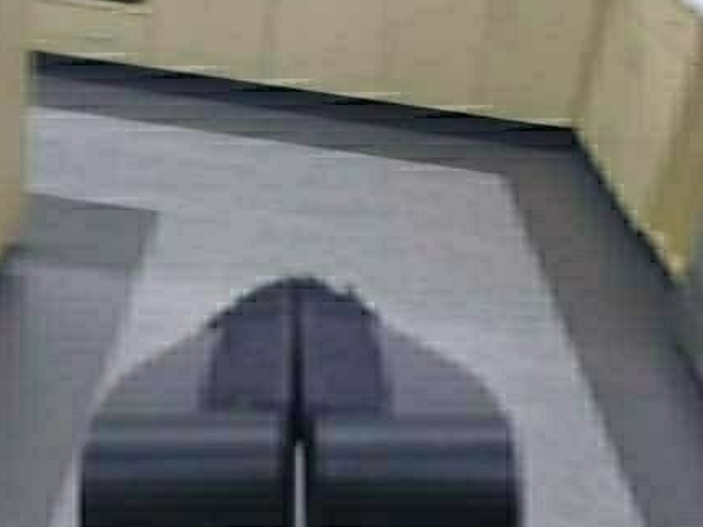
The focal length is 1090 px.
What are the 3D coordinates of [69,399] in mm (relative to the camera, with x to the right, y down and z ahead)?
(-570, 276, 2172)

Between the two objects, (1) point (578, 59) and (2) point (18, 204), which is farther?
(1) point (578, 59)

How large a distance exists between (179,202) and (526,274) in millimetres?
1023

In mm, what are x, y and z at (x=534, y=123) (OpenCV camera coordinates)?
(716, -547, 4268)

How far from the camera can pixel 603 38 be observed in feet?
12.639

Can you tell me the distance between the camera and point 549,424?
242.2 centimetres

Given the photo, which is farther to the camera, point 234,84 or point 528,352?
point 234,84

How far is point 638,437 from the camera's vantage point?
7.972ft

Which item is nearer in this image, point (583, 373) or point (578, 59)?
point (583, 373)

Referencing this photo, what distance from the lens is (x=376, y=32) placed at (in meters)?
3.907

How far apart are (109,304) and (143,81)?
5.702ft

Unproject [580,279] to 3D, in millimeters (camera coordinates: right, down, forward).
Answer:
(658, 47, 3138)

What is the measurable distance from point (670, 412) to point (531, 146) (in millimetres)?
1742

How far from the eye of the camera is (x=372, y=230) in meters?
3.215

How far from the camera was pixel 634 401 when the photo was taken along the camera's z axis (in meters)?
2.566

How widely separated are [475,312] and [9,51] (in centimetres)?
132.7

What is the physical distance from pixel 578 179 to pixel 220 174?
129.5cm

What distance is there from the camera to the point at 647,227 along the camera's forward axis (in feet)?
10.768

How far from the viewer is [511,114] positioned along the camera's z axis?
13.312 feet

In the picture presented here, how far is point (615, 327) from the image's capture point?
9.499 ft

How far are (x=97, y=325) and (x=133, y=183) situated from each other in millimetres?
884
